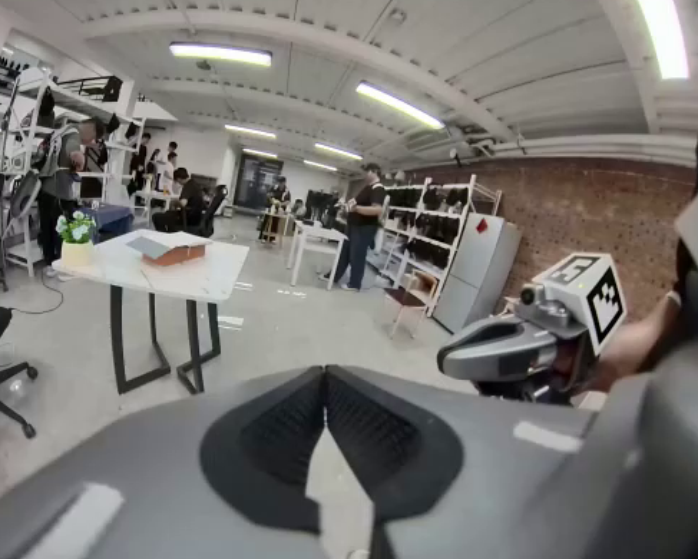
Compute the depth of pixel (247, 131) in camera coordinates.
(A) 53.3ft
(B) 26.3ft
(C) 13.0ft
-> (C)
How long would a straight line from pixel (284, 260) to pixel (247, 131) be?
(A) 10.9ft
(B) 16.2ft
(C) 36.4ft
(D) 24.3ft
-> (A)
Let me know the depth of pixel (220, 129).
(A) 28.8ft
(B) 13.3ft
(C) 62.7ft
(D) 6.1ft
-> (B)
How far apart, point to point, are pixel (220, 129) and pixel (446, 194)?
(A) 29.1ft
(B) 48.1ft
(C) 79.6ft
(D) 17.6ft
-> (D)
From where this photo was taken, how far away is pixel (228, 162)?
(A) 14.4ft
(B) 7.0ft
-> (A)
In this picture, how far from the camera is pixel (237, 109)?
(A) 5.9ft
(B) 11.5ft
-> (B)
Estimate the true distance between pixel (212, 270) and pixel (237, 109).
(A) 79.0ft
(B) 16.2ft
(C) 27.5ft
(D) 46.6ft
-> (B)
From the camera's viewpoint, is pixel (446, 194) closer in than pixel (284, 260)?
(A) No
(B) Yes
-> (B)
